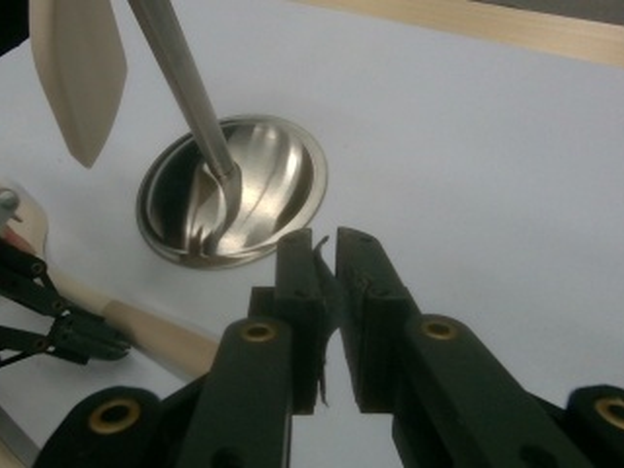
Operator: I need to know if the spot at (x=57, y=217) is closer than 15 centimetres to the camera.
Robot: No
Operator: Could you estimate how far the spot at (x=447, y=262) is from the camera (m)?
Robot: 0.262 metres
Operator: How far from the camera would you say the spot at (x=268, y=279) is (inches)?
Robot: 10.7 inches
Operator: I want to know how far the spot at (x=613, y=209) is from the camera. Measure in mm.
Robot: 267 millimetres
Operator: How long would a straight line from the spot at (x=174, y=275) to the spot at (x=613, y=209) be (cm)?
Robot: 28.0 centimetres
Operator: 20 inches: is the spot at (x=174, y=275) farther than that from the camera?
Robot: No
